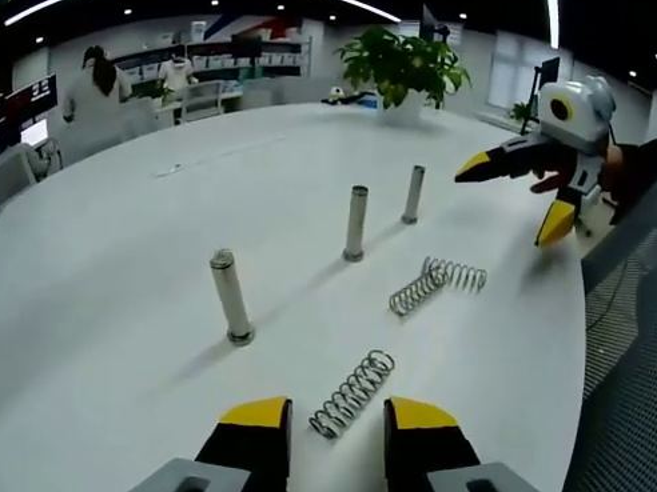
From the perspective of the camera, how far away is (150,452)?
90mm

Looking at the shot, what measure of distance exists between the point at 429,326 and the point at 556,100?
25.5 centimetres

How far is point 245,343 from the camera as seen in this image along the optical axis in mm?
152

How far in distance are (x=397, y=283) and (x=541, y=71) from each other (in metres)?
3.058

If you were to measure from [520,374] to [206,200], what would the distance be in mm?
349

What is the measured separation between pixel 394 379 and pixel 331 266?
0.340ft

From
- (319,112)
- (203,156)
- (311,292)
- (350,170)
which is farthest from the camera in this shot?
(319,112)

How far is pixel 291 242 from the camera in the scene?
9.58 inches

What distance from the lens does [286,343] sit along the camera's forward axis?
15.6 centimetres

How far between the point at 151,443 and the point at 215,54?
579.4 cm

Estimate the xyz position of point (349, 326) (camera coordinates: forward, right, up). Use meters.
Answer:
(0.168, 0.012, -0.049)

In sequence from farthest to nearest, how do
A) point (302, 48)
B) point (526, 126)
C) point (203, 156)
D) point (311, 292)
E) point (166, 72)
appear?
point (302, 48)
point (166, 72)
point (526, 126)
point (203, 156)
point (311, 292)

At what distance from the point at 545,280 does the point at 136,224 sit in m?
0.435

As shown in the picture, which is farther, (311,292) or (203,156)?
(203,156)

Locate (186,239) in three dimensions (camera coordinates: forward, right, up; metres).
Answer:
(0.246, -0.136, 0.008)

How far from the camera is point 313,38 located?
17.386 ft

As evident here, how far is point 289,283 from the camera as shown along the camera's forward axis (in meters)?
0.199

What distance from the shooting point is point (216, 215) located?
0.929ft

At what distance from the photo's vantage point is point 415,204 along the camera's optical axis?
270 millimetres

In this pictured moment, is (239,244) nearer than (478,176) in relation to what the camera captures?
Yes

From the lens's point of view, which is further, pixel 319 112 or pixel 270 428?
pixel 319 112

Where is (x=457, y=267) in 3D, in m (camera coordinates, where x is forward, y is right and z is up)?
(0.222, 0.109, -0.017)

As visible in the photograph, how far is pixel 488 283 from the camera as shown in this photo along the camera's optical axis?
0.672 ft
